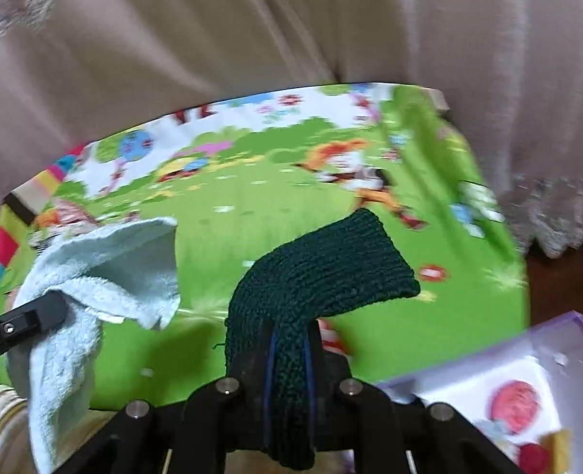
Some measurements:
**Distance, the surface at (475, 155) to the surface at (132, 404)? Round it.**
78 cm

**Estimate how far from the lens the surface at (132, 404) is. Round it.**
6 cm

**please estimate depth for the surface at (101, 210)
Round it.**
52 cm

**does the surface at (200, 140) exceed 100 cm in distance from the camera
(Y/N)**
N

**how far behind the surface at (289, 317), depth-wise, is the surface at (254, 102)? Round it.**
53 cm

